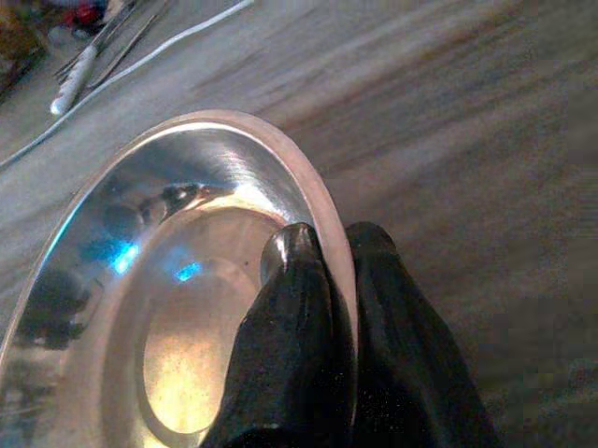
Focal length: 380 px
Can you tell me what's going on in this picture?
Two dark gripper fingers are on either side of the rim of a shiny metal dish. The dish reflects bright and bluish light. Behind it, a pale cord and some blurry clutter lie toward the upper left.
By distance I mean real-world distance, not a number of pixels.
Report the point-to-point distance between the spot at pixel [329, 199] and the spot at pixel [99, 205].
4.9 inches
Compute the norm of the vector from the spot at pixel [163, 401] to the plate at [168, 307].
1.4 inches
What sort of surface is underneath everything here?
A grey-brown surface with a wood-grain look
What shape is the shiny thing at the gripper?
Round, with a raised rim
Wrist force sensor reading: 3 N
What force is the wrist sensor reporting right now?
The wrist force sensor is reporting 3 N.
